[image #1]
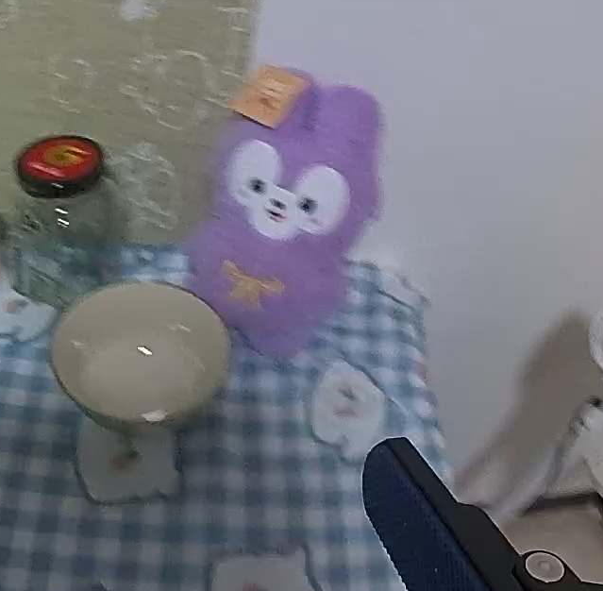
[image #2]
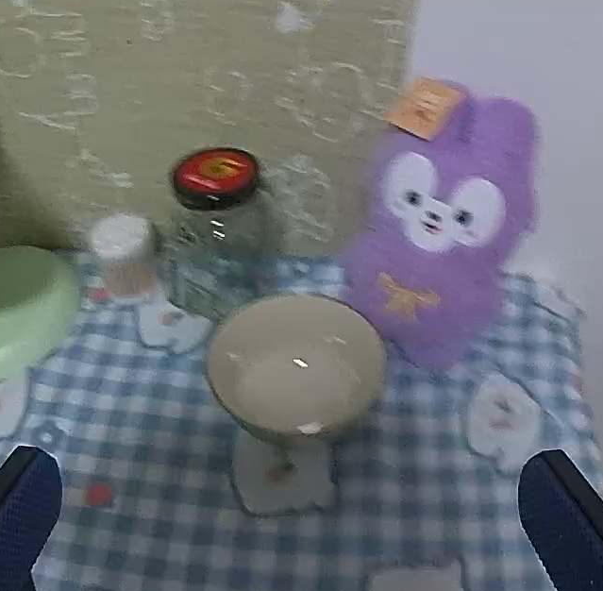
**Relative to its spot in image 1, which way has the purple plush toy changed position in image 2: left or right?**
right

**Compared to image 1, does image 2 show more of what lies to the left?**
yes

